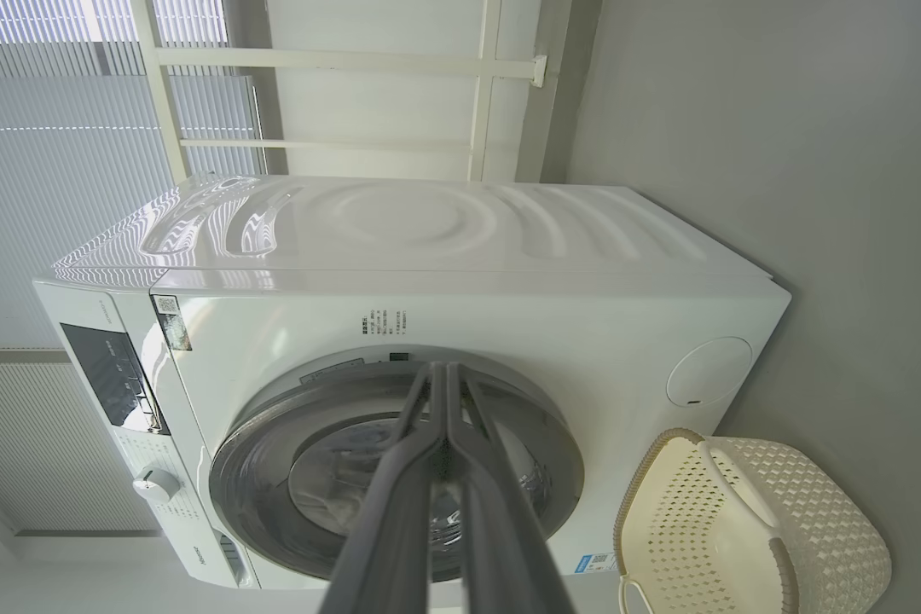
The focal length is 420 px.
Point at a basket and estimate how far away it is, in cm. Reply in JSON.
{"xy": [745, 538], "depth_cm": 53.3}
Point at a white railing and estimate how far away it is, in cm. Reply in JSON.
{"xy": [484, 66], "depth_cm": 98.7}
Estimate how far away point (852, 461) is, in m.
0.39
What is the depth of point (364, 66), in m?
0.96
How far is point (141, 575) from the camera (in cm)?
151.7
